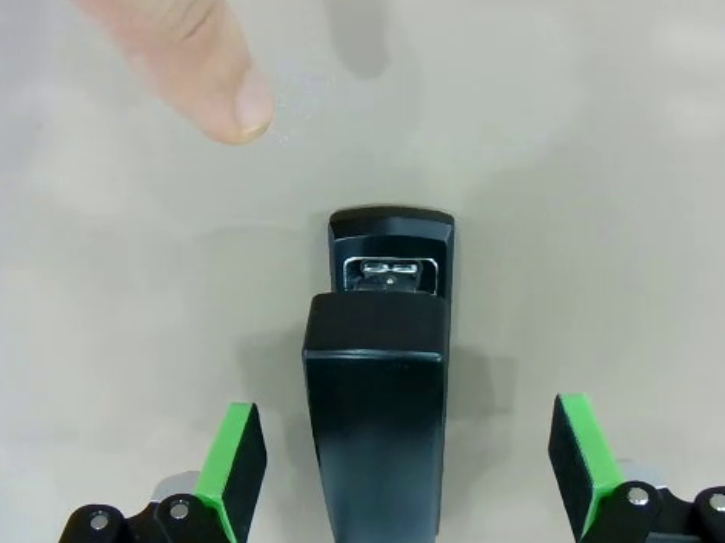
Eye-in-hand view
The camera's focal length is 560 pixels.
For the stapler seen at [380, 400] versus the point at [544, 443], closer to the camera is the stapler seen at [380, 400].
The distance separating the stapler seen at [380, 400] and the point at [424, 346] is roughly 0.015m.
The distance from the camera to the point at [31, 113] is 0.146m.
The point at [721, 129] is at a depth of 0.127m.
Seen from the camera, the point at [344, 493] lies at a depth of 0.126m.
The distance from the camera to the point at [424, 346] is 0.102m.
